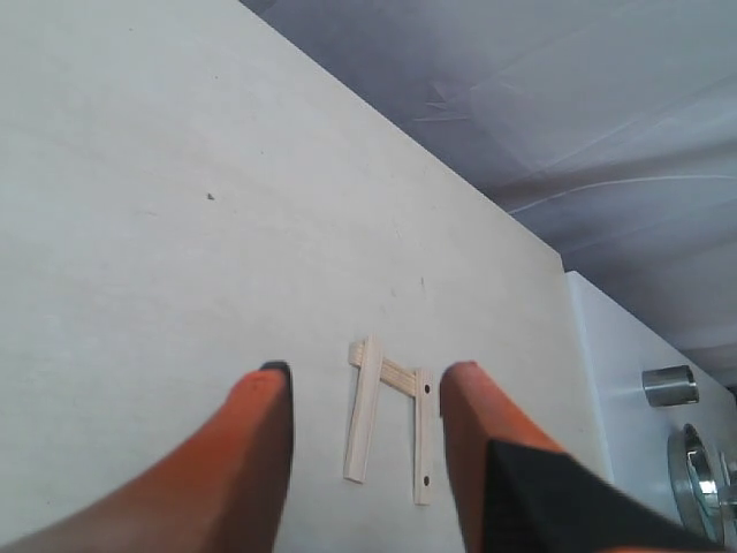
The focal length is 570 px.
Nearer to camera: the surface at <127, 411>, or the metal fitting near <671, 386>?
The closer one is the surface at <127, 411>.

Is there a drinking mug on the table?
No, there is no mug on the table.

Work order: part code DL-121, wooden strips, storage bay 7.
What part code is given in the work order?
DL-121

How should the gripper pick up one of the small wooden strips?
Grip it gently across its narrow sides.

Compute the depth of the surface at <314, 316> in camera coordinates.
Roughly 443 millimeters from the viewpoint.

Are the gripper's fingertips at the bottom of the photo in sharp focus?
No, they are blurry.

